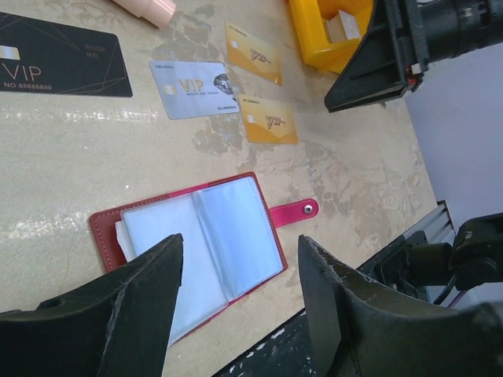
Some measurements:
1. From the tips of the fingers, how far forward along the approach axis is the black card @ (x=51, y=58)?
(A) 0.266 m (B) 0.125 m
B
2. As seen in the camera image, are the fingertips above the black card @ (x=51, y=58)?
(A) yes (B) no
B
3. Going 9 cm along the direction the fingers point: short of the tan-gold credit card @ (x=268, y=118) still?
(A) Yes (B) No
A
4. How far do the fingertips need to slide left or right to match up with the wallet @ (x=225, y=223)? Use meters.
0.017 m to the left
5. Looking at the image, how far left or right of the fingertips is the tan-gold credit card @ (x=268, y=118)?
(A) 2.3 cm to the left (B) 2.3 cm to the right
B
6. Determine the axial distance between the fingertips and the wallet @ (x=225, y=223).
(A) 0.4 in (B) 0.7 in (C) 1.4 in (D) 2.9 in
D
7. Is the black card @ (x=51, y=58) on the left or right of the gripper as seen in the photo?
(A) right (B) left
B
